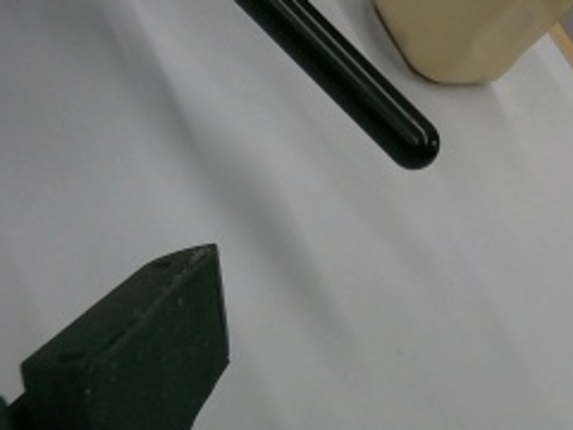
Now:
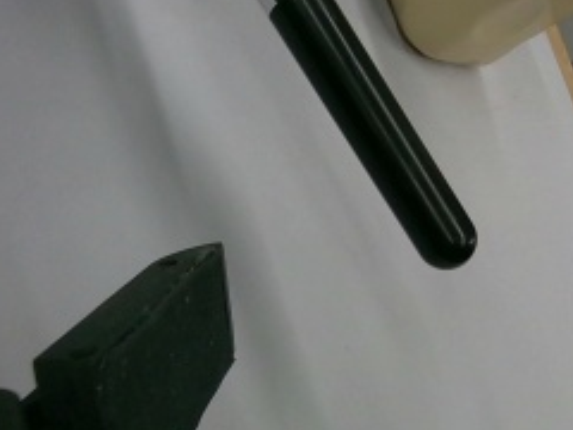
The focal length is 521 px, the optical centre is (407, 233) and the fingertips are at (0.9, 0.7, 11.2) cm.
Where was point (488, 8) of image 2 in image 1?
[482, 23]
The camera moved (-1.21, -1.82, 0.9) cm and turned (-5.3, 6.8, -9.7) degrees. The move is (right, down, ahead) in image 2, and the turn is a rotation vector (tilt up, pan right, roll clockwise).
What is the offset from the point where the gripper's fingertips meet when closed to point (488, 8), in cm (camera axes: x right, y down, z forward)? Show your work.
Same point in image 1: (482, 23)
Lens distortion: small
Corrected for the turn = (482, 23) rotated by (5.3, -6.8, 9.7) degrees = (461, -21)
Shift in y = -21 - 8 = -29 px
Pixels from centre = -21 - 233 = -254 px
Depth = (focal length × move down - pixels from centre × move ahead) / shift = (521 × (-1.82) - (-254) × 0.9) / (-29) = (-948.22 - (-228.6)) / (-29) = -719.62 / (-29) = 24.8 cm
Right of the camera = (x - centre x) × depth / focal length = (488 - 407) × 24.8 / 521 = 3.9 cm
Down from the camera = (y - centre y) × depth / focal length = (8 - 233) × 24.8 / 521 = -10.7 cm
From the fingertips = (right, down, depth) - fingertips = (3.9, -10.7, 24.8) - (0.9, 0.7, 11.2) = (3.0, -11.4, 13.6) cm
Between the fingers? no
